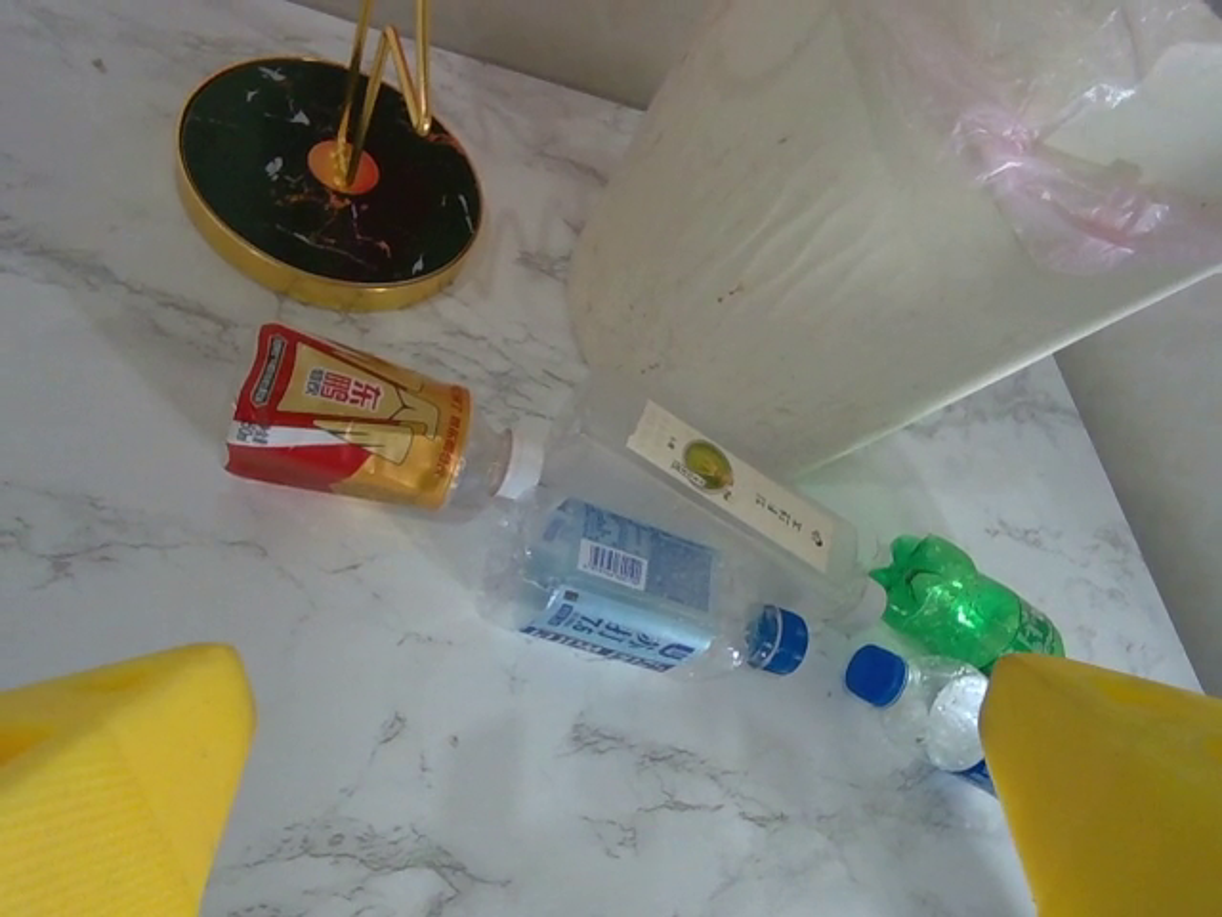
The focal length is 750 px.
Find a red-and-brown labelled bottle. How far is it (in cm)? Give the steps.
Location: (354, 423)
Endpoints: (238, 392), (528, 489)
Span in pixels = √((528 − 238)² + (489 − 392)²) = 306 px
Real span ≈ 12.6 cm
Depth = focal length × real span ÷ span in pixels = 750 × 12.6 ÷ 306 = 30.9 cm
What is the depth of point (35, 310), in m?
0.313
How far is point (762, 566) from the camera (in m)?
0.372
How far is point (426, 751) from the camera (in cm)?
31.1
